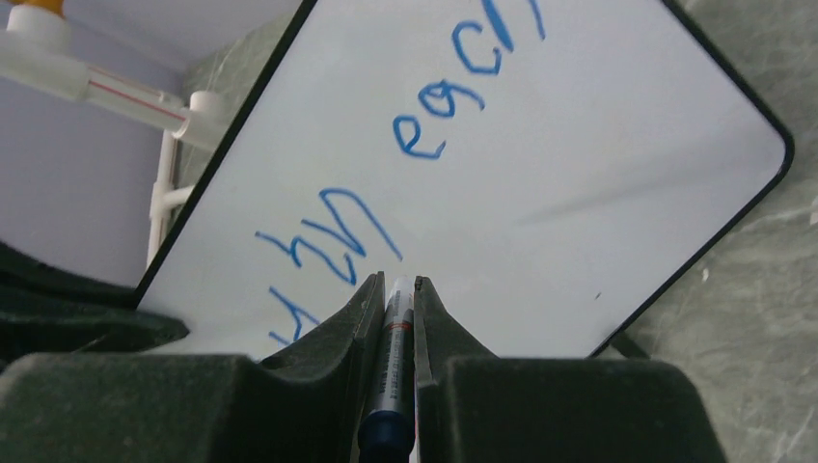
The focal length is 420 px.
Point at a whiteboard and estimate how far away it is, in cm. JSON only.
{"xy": [518, 149], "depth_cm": 25.8}
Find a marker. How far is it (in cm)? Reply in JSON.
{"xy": [387, 423], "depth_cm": 7.3}
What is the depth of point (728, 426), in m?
0.285
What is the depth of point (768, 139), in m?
0.267
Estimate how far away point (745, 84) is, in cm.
24.5
